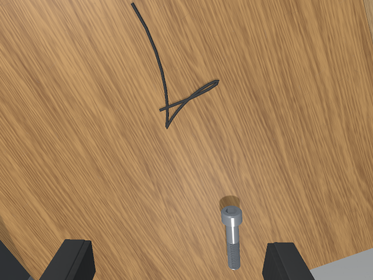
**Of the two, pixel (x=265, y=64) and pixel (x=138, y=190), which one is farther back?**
Of the pair pixel (x=265, y=64) and pixel (x=138, y=190), the one farther out is pixel (x=138, y=190).

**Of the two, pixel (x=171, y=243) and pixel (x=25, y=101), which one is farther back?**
Of the pair pixel (x=171, y=243) and pixel (x=25, y=101), the one farther out is pixel (x=171, y=243).

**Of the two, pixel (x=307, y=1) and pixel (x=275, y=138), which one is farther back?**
Of the pair pixel (x=307, y=1) and pixel (x=275, y=138), the one farther out is pixel (x=275, y=138).

